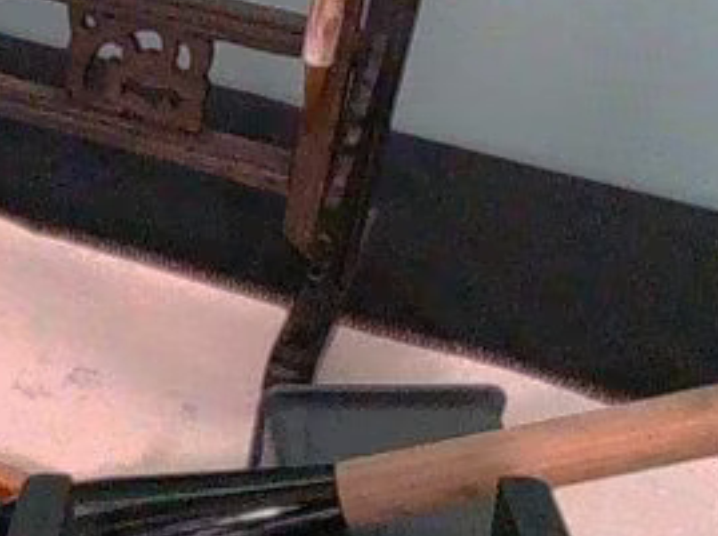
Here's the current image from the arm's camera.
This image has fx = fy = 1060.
Prompt: What's the distance to the spot at (153, 57) from the camera position?
A. 63 cm
B. 17 cm
C. 32 cm
Response: C

Prompt: Can you tell how far the spot at (527, 9) is from the camera?
A. 46 cm
B. 100 cm
C. 473 cm
D. 217 cm
Response: A

Prompt: At what distance from the camera does the spot at (647, 313) appear?
A. 41 cm
B. 23 cm
Response: A

Prompt: Distance between the spot at (527, 9) and the spot at (153, 57) please
A. 20 cm
B. 12 cm
C. 7 cm
Response: A

Prompt: Compare the depth of the spot at (663, 121) and the spot at (76, 366); which is closer to the camera?
A. the spot at (663, 121)
B. the spot at (76, 366)
Response: B

